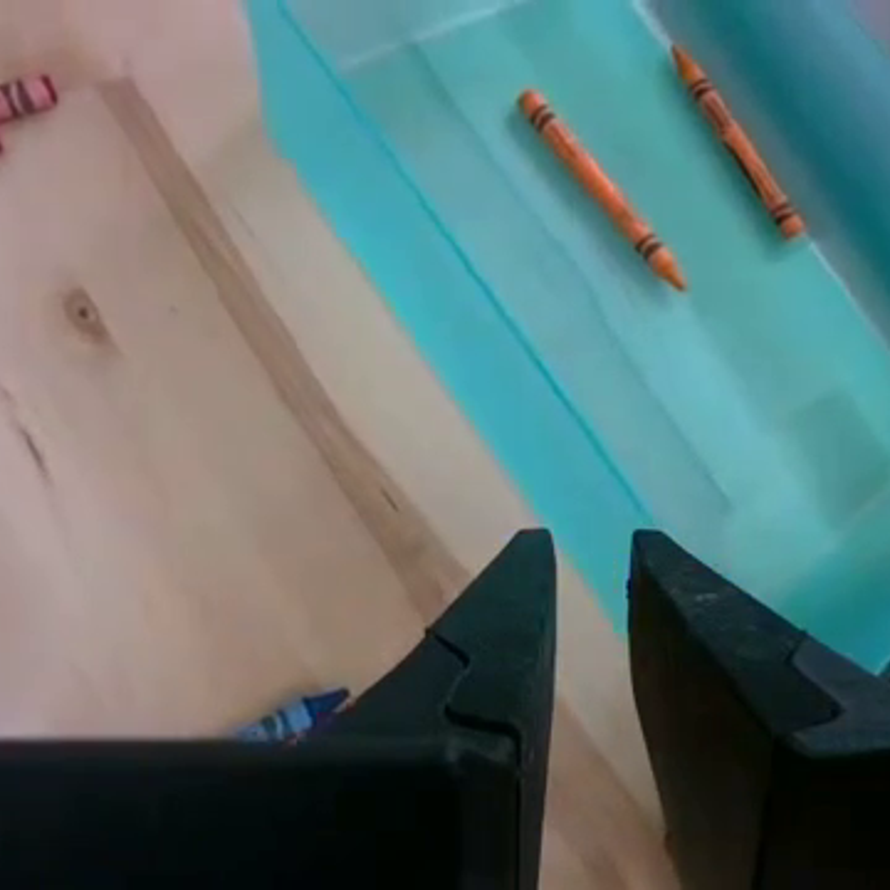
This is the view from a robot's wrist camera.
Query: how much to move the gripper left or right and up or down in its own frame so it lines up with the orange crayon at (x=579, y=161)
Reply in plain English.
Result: To center the orange crayon at (x=579, y=161) on the tool axis, the gripper moves 0.3 in to the right and 1.9 in up.
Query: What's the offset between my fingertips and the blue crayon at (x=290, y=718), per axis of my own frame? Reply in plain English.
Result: Expressed in the hand's own frame, the displacement to the blue crayon at (x=290, y=718) is 2.9 in to the left, 3.4 in down and 2.9 in forward.
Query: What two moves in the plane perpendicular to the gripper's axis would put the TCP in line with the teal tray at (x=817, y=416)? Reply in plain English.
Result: The sideways and vertical offset from the gripper's axis to the teal tray at (x=817, y=416) is 3.8 in to the right and 1.7 in down.
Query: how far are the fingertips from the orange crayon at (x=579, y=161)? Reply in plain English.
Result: From the end effector fingertips to the orange crayon at (x=579, y=161) it is 8.5 in.
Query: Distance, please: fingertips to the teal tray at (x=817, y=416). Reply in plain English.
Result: The distance from the fingertips to the teal tray is 8.6 in.
